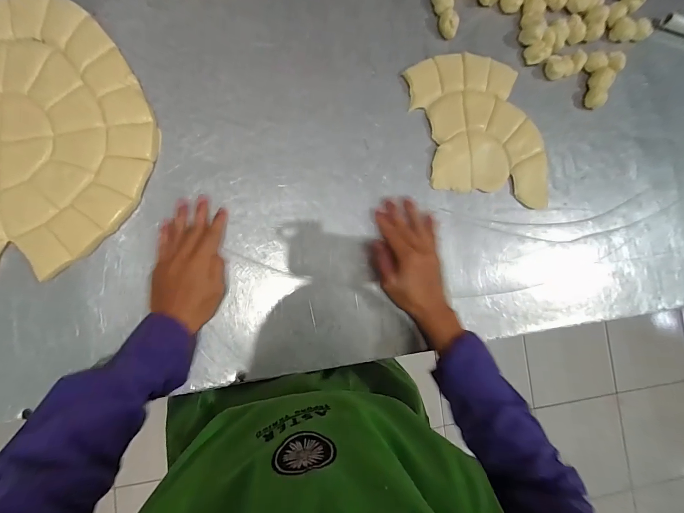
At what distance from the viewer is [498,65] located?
0.45 meters

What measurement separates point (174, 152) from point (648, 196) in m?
0.66

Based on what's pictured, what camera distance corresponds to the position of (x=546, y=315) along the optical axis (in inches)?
17.63

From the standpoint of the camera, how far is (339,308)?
0.41 meters

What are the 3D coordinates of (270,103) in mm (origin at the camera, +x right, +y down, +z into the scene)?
(-92, -196, 412)

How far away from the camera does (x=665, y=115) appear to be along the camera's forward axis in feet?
1.67

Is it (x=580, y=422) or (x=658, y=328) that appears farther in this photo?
(x=658, y=328)

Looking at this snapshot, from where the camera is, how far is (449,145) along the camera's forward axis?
43.2 cm

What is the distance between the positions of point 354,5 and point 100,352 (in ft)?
1.77

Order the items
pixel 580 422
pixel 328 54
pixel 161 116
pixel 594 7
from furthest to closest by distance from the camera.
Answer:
pixel 580 422
pixel 594 7
pixel 328 54
pixel 161 116

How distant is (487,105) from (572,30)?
0.19 m

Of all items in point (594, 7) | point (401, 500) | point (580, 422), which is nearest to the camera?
point (401, 500)

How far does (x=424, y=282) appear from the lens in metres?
0.37

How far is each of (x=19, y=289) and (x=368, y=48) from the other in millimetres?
514

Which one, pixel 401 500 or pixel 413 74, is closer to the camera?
pixel 401 500

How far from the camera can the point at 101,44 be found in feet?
1.23

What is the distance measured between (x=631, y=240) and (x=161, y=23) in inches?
28.09

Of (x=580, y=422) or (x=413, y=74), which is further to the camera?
(x=580, y=422)

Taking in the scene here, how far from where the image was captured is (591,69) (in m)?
0.48

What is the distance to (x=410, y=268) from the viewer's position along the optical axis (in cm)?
37.1

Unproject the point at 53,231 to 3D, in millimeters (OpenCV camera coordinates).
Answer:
(-322, -28, 359)

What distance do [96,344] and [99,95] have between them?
28.6 centimetres

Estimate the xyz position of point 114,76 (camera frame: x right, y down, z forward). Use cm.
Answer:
(-26.5, -21.0, 37.5)
